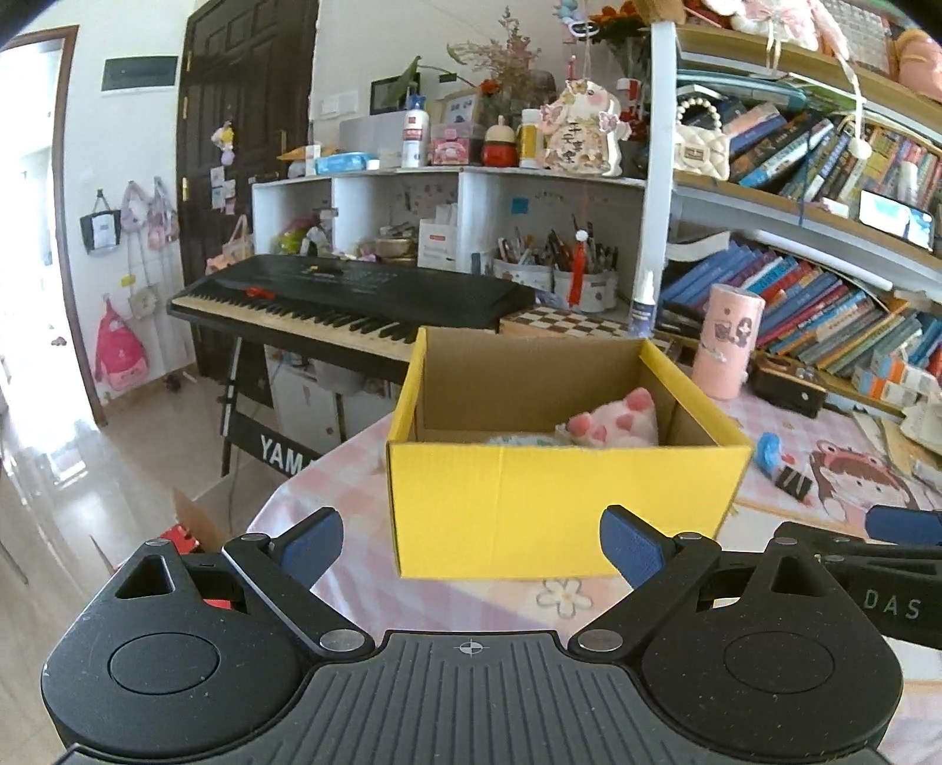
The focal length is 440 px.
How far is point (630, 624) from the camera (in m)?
0.063
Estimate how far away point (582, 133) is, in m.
0.629
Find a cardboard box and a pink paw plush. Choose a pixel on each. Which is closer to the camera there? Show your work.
Cardboard box: pixel (476, 511), depth ≈ 26.4 cm
Pink paw plush: pixel (626, 423), depth ≈ 36.8 cm
Compare the depths: 26.4 < 36.8
Answer: cardboard box
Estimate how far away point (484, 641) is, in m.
0.060
